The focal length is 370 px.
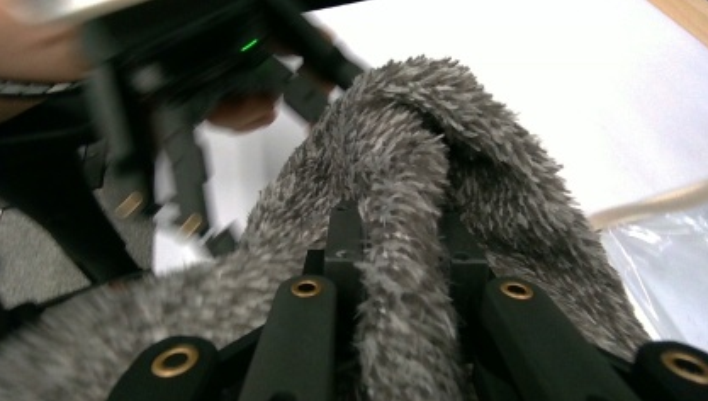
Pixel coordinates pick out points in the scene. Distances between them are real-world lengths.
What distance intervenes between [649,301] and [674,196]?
0.085m

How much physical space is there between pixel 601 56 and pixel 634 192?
154 millimetres

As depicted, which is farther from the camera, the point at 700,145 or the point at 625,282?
the point at 700,145

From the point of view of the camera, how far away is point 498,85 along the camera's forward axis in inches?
13.04

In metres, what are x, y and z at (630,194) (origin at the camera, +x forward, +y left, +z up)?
(0.264, -0.199, 0.004)

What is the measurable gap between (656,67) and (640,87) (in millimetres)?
35

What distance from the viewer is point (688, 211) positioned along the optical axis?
254 millimetres

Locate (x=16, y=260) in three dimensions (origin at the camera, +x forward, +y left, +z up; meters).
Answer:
(1.030, 0.953, -0.170)

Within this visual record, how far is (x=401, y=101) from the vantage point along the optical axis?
3.61 inches

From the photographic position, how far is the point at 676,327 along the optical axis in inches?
8.52

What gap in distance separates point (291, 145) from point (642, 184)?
10.55 inches

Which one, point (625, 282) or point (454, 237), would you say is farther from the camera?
point (625, 282)

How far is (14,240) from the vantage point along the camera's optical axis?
1.063 m

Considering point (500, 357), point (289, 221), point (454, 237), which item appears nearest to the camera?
point (500, 357)

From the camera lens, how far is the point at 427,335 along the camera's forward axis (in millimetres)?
64

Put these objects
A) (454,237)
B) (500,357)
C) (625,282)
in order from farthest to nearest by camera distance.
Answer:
1. (625,282)
2. (454,237)
3. (500,357)

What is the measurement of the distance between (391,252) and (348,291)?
1.2cm

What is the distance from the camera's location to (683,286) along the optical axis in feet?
0.749

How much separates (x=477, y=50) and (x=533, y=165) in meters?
0.314

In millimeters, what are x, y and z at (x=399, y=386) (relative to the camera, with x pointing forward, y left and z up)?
(59, -7, -30)

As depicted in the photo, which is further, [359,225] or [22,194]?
[22,194]

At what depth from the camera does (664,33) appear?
0.357 metres

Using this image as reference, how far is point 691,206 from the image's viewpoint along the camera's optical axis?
10.04 inches
